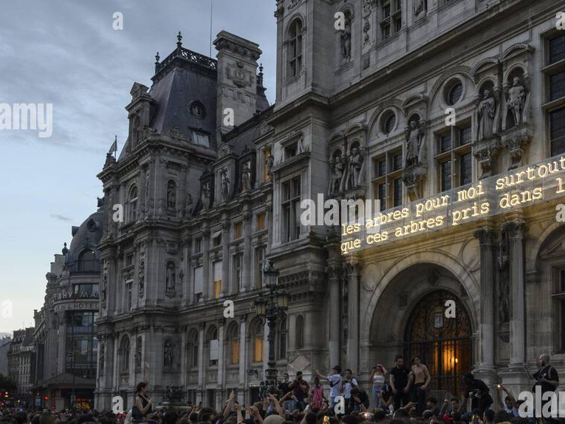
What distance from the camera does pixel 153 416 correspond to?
1587cm

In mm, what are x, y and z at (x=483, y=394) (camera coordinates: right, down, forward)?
(4935, 4478, 18892)

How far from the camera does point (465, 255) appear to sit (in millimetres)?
25279

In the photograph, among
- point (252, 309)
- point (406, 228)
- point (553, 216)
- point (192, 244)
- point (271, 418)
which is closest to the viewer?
point (271, 418)

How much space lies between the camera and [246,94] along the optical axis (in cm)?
5916

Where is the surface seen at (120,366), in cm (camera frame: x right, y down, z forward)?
(-1112, 1063, 5476)

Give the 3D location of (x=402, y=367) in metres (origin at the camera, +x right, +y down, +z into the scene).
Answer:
(3.25, 4.20, 20.94)

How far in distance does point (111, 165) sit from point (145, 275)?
33.0 ft

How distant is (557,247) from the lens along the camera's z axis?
2266cm

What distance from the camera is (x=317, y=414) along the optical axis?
12.5 metres

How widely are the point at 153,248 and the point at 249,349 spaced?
12.0 meters

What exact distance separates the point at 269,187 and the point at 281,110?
957 cm

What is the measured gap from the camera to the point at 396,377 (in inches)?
808

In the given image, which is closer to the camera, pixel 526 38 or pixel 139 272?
pixel 526 38

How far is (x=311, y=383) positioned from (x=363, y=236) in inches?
236

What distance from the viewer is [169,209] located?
52849 millimetres

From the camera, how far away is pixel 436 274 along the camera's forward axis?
89.9 feet

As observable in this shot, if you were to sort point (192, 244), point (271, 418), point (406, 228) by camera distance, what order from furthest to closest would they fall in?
point (192, 244)
point (406, 228)
point (271, 418)

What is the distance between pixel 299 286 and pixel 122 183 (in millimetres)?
28628

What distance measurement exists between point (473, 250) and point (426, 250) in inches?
87.0

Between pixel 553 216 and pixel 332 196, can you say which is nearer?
pixel 553 216

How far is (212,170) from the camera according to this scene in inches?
2041

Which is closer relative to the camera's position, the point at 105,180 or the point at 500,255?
the point at 500,255
